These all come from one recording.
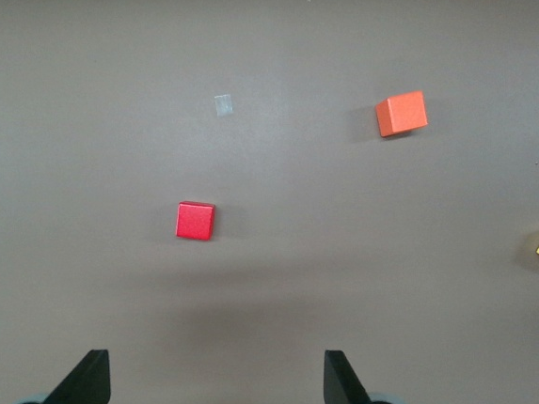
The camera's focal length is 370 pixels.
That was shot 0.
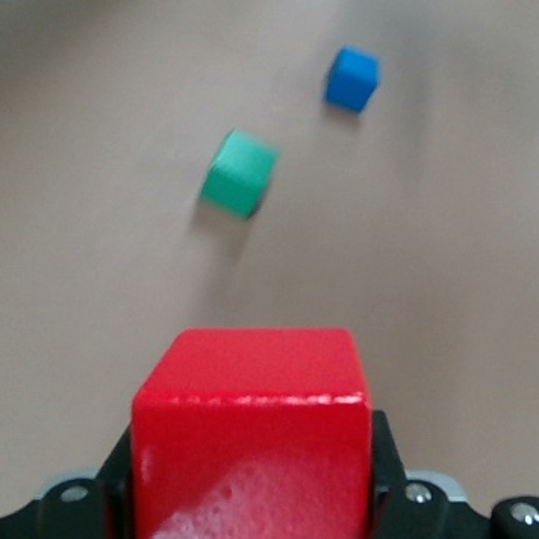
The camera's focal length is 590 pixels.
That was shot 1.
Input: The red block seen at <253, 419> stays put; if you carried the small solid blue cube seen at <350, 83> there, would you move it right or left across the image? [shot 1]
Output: left
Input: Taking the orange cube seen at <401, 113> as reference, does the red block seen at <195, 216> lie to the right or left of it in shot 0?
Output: left
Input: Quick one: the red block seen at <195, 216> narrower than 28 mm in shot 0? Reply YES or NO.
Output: NO
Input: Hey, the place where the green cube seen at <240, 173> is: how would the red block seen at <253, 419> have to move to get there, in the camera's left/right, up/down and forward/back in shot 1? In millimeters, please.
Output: left: 40 mm, up: 83 mm and forward: 387 mm
